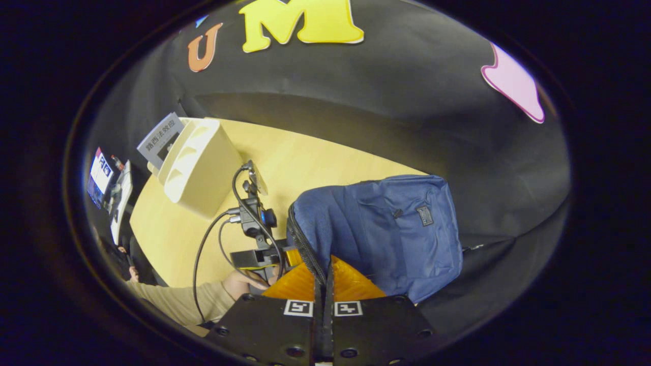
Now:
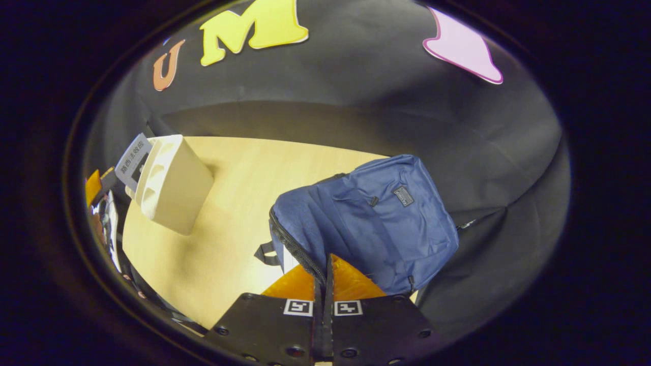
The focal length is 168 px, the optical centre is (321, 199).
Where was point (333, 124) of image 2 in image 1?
[375, 131]
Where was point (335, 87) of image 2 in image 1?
[384, 96]
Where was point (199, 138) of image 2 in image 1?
[233, 122]
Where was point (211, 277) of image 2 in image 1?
[225, 262]
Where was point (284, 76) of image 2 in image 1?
[333, 76]
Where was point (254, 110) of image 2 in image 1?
[297, 104]
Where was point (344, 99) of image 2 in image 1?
[391, 110]
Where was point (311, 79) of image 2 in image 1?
[361, 84]
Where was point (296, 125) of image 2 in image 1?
[337, 126]
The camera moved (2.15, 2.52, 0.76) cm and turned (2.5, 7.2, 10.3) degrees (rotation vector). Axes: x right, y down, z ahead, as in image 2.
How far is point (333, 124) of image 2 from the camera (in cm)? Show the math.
Match in image 1: (375, 131)
Lens distortion: too large to triangulate
Estimated depth ≈ 39.6 cm
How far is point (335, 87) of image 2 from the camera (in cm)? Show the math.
Match in image 1: (384, 96)
Lens distortion: too large to triangulate
Estimated depth ≈ 28.2 cm
